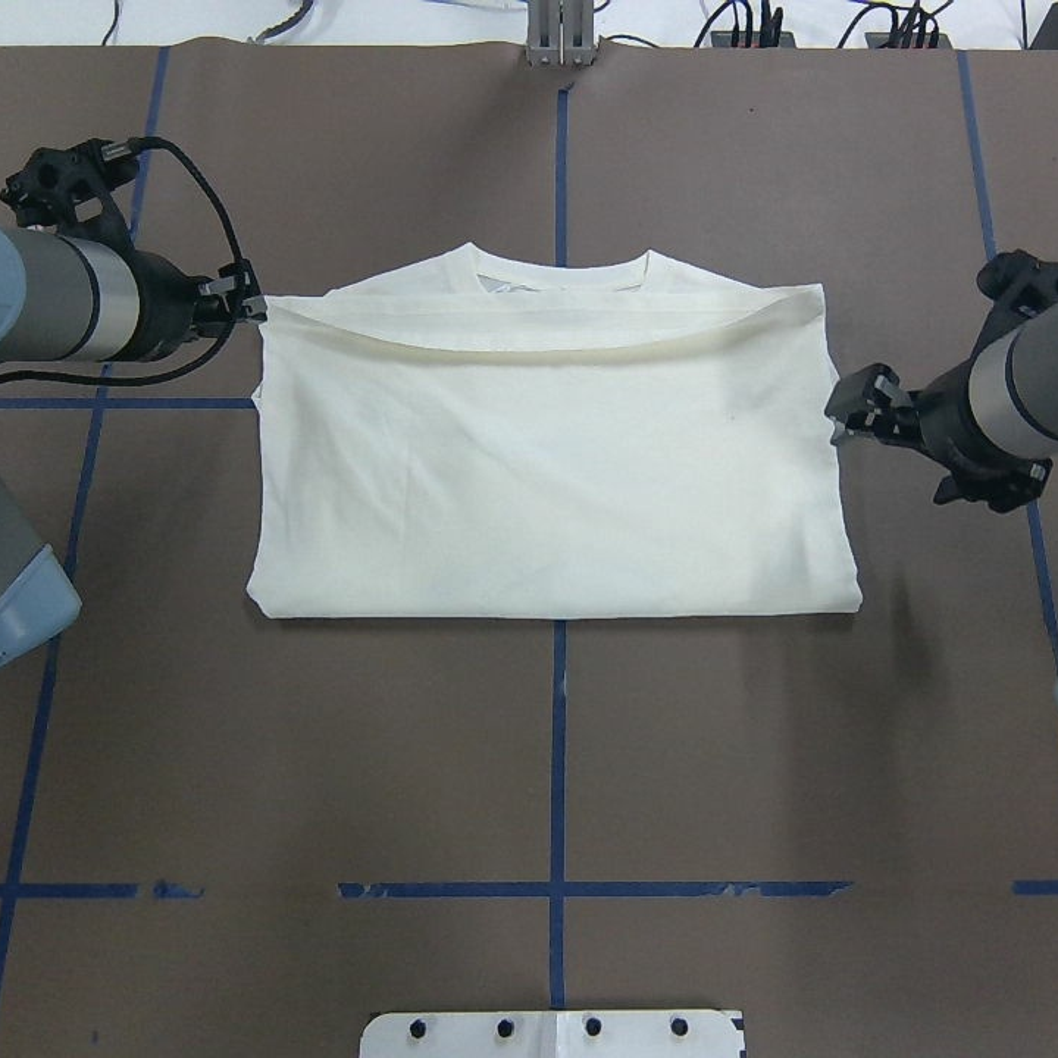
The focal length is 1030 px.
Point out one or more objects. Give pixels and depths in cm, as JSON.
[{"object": "aluminium frame post", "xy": [560, 33], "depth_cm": 99.1}]
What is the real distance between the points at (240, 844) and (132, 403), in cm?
39.2
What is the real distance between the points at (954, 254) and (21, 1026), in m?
0.99
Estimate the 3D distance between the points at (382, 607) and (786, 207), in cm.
53.3
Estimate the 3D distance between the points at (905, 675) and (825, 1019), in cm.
26.2
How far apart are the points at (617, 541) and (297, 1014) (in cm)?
42.2
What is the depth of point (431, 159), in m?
0.99
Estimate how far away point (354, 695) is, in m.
0.81
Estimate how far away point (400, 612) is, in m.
0.82
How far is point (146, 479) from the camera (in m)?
0.87
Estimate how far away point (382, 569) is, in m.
0.82
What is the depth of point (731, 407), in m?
0.89
